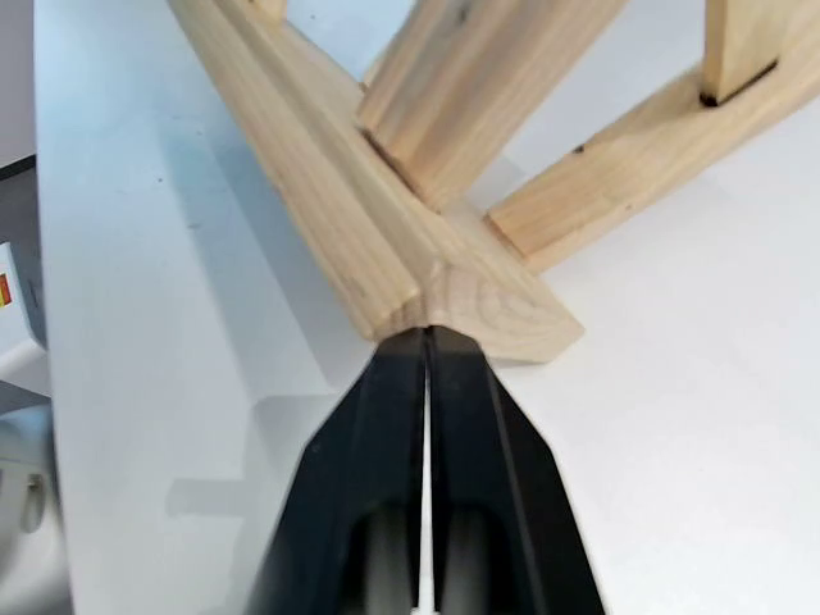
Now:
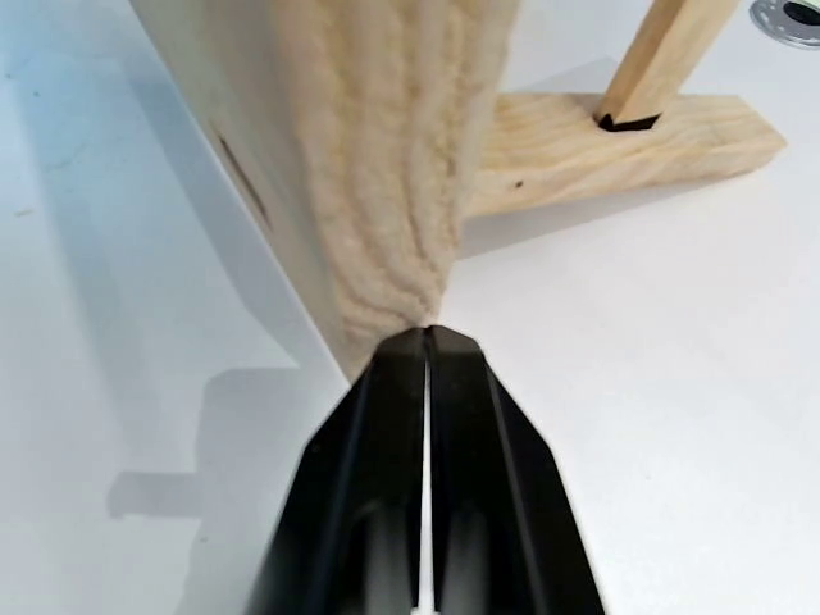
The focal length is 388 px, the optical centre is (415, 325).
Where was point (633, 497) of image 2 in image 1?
[701, 487]
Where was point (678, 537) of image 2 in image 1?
[742, 525]
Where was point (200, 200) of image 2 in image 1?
hidden
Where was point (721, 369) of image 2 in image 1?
[789, 382]
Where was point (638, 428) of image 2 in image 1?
[707, 428]
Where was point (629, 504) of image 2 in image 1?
[697, 492]
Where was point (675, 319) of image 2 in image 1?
[746, 335]
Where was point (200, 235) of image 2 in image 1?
hidden
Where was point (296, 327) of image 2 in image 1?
hidden
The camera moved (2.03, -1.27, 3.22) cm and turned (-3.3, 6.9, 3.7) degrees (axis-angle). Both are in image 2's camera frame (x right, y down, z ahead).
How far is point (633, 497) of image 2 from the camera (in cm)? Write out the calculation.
Match in image 1: (701, 487)
Lens distortion: small
Without the rotation = (701, 487) rotated by (3.3, -6.9, -3.7) degrees = (638, 435)
Shift in y = 435 - 497 = -62 px
Pixels from centre = 435 - 325 = 110 px
Depth = (focal length * move down - pixels from centre * move ahead) / shift = (388 * (-1.27) - 110 * 3.22) / (-62) = (-492.76 - 354.2) / (-62) = -846.96 / (-62) = 13.7 cm
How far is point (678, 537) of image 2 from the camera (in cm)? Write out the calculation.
Match in image 1: (742, 525)
Lens distortion: small
Without the rotation = (742, 525) rotated by (3.3, -6.9, -3.7) degrees = (672, 464)
Shift in y = 464 - 537 = -73 px
Pixels from centre = 464 - 325 = 139 px
Depth = (focal length * move down - pixels from centre * move ahead) / shift = (388 * (-1.27) - 139 * 3.22) / (-73) = (-492.76 - 447.58) / (-73) = -940.34 / (-73) = 12.9 cm
